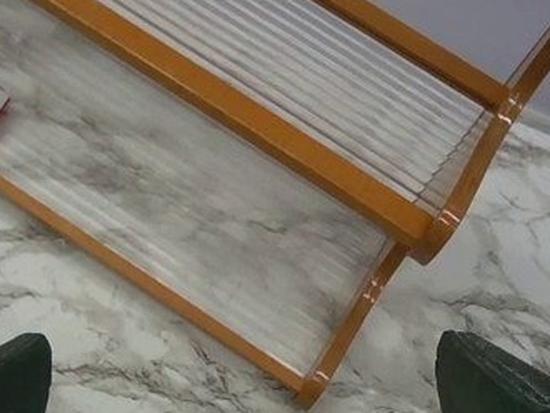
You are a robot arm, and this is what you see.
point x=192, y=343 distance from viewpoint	427 millimeters
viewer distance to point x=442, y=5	618 millimeters
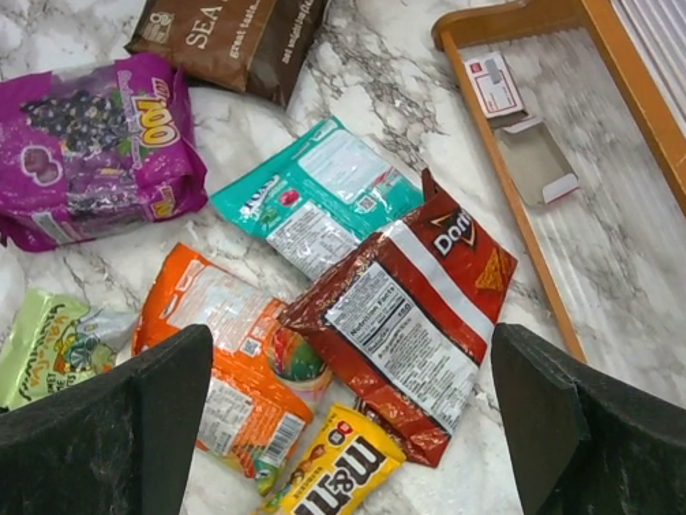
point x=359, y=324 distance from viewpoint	372 millimeters
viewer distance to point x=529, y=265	451 millimeters
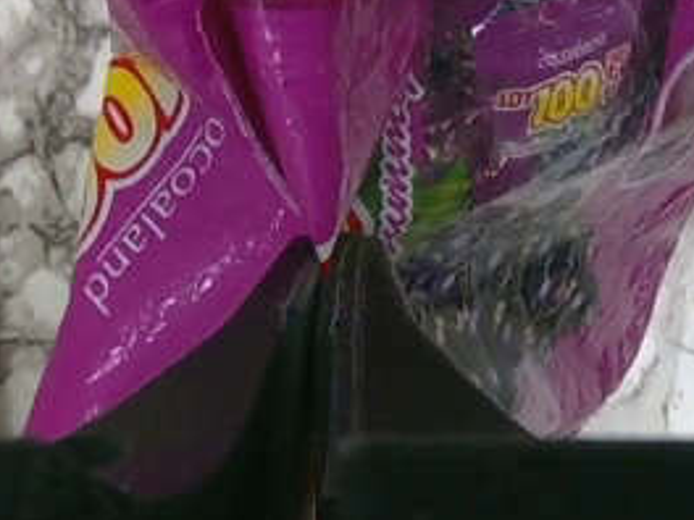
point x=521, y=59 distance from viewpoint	151 millimeters
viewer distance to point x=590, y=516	33 millimeters
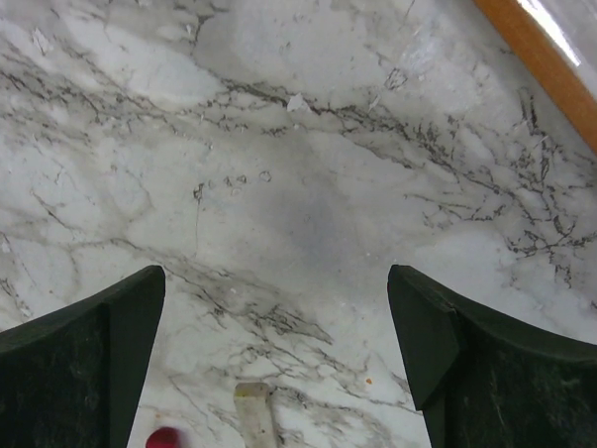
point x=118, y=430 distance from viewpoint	106 millimeters
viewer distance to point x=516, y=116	163 millimeters
